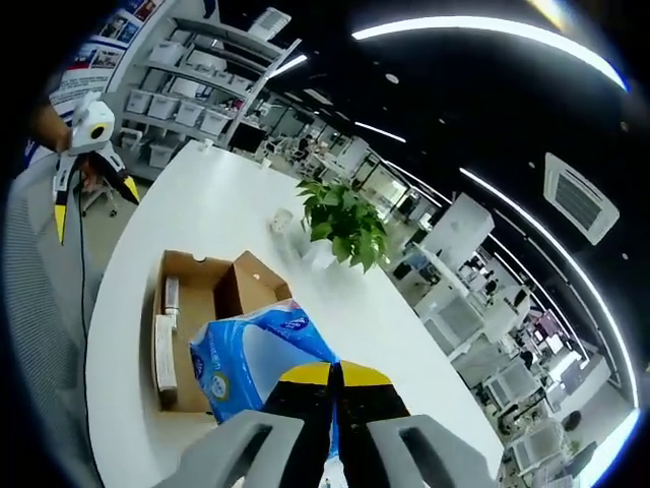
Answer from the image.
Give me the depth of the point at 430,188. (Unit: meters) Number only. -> 5.432
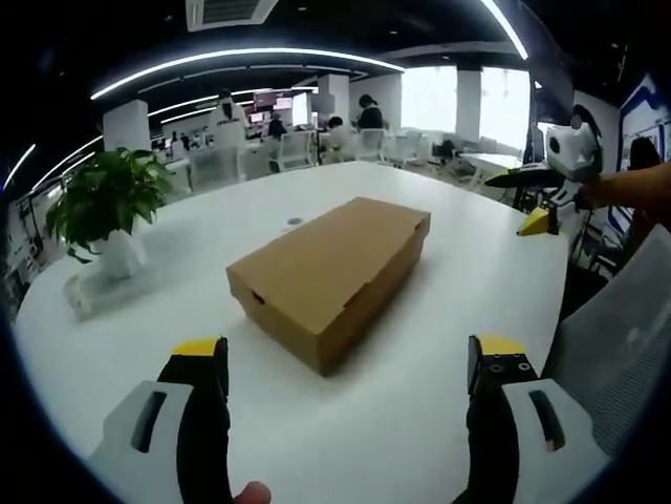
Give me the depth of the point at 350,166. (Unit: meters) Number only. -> 1.118
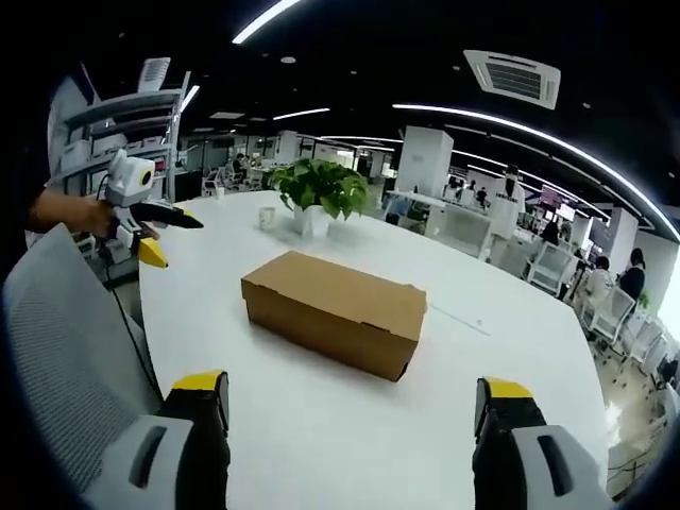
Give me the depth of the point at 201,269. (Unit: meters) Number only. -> 0.515
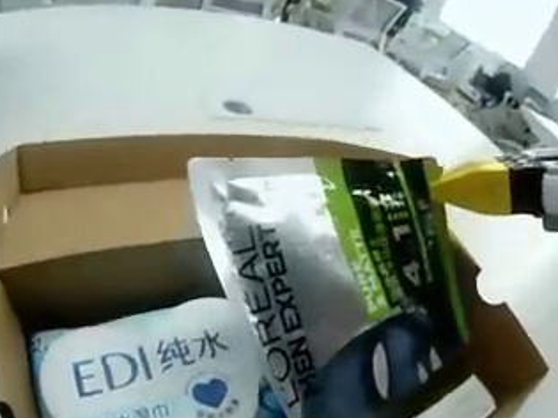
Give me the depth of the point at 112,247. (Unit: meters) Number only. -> 0.160
